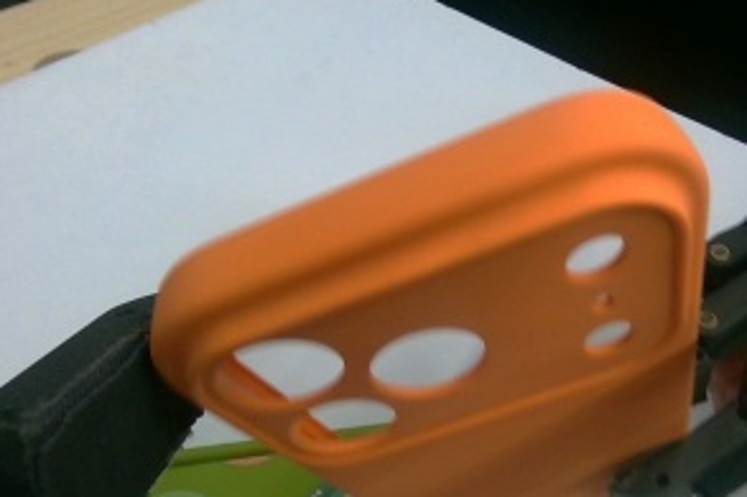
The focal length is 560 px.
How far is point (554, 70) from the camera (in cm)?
43.0
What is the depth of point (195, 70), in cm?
34.1
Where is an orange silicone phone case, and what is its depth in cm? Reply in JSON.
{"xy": [516, 243], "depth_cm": 6.3}
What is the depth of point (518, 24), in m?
0.89
